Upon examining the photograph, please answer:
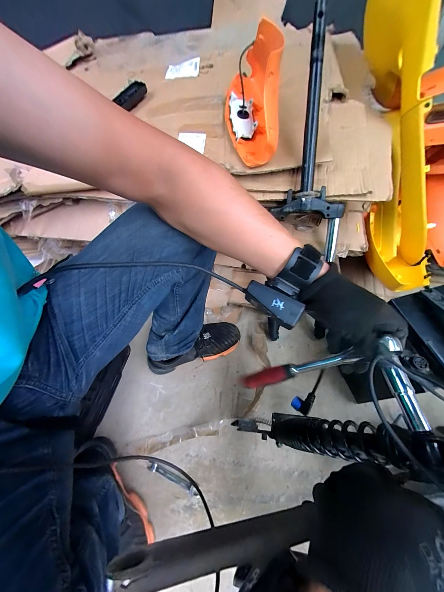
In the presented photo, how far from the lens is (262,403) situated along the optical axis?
556 mm

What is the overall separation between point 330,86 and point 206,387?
0.81 meters

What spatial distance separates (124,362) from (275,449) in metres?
0.47

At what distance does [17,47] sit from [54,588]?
394 millimetres

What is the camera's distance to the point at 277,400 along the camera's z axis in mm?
560

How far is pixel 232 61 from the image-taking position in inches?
21.04

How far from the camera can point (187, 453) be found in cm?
52.1

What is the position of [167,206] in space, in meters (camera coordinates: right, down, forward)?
(-0.061, -0.099, 0.239)

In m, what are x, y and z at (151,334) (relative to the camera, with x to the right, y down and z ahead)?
(-0.164, 0.090, 0.498)

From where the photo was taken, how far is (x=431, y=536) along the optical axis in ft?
0.45

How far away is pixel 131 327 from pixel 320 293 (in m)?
0.30

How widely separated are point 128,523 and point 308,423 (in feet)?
1.32

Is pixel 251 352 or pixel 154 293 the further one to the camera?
pixel 251 352

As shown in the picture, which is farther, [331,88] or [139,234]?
[331,88]

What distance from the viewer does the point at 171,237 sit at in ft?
0.96

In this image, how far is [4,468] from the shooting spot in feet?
0.76

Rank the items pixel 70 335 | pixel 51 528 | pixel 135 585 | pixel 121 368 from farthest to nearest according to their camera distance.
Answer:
pixel 121 368 → pixel 70 335 → pixel 51 528 → pixel 135 585

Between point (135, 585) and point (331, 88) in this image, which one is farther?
point (331, 88)

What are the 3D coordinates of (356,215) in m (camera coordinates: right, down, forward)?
(0.379, -0.227, 0.606)

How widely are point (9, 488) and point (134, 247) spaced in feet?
0.95

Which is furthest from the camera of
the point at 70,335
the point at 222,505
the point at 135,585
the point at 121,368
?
the point at 121,368

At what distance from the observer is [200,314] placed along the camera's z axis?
0.52 metres

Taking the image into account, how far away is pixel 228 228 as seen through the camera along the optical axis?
238 mm
